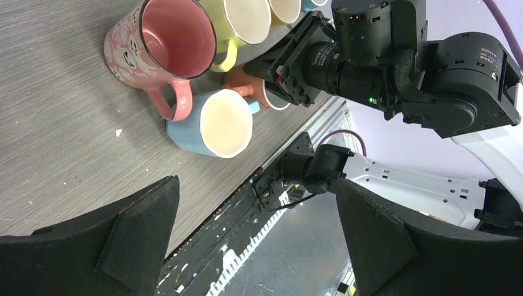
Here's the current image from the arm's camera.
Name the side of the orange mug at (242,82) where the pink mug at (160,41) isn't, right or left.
Right
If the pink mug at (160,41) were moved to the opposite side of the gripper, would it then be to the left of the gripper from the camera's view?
No
